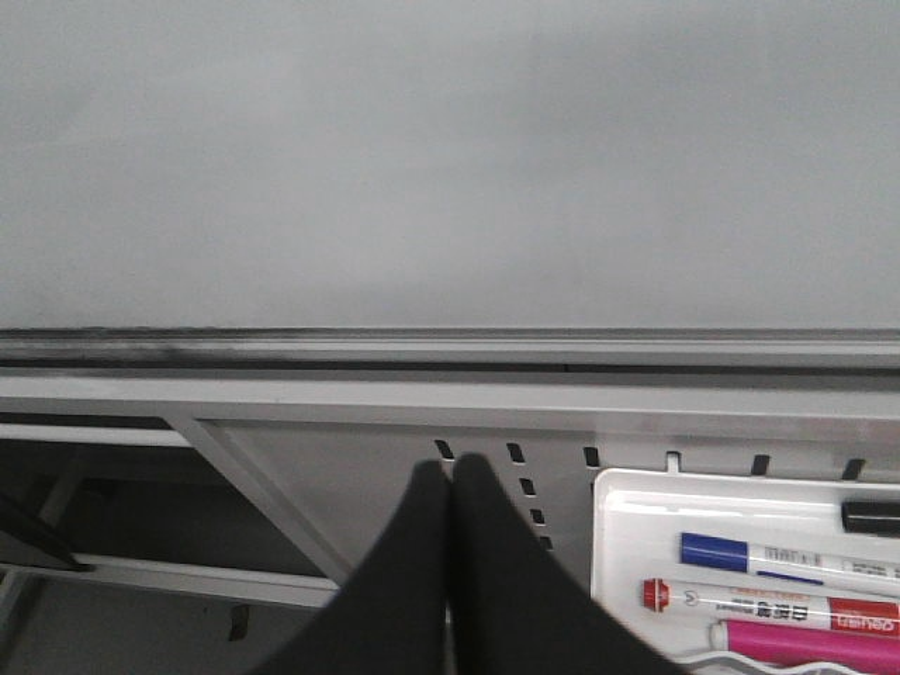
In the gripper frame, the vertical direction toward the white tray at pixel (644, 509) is down.
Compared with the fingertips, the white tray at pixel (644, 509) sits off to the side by 9.8 cm right.
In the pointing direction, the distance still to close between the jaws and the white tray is 19.5 cm.
